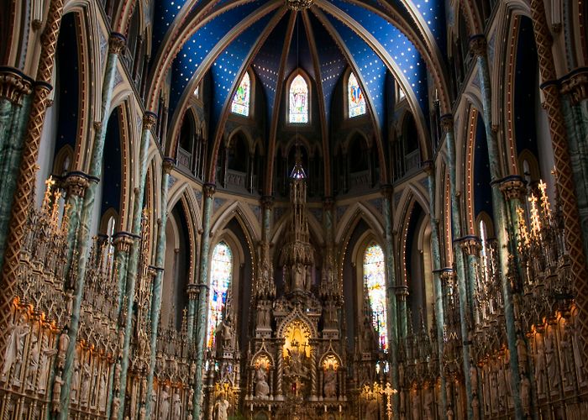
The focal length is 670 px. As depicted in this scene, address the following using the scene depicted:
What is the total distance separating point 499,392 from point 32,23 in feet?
51.8

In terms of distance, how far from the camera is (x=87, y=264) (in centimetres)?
1964

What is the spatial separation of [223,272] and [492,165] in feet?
52.6

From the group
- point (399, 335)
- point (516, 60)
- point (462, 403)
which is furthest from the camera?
point (399, 335)

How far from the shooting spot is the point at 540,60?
14.8m

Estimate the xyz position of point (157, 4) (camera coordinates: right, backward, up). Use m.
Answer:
(-5.35, -26.30, 8.05)

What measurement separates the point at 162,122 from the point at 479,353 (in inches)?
611

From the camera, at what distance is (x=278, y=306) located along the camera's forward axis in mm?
29188

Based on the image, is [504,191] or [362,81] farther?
[362,81]

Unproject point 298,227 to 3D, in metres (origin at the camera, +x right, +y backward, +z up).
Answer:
(0.21, -30.56, -0.78)

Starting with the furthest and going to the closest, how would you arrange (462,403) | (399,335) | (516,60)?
(399,335)
(462,403)
(516,60)

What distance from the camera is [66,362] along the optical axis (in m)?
17.2

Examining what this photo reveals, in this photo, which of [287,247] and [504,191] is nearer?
[504,191]

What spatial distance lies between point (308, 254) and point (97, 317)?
12.3m

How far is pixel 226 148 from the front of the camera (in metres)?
32.8

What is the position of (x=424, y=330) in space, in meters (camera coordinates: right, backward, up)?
(5.28, -27.14, -4.88)

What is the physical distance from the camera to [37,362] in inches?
637

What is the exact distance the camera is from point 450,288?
25469mm

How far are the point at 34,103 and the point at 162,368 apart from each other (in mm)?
14229

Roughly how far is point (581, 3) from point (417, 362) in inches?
643

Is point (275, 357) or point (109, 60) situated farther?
point (275, 357)

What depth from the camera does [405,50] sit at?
29.0m

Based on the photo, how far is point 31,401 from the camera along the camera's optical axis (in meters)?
15.9
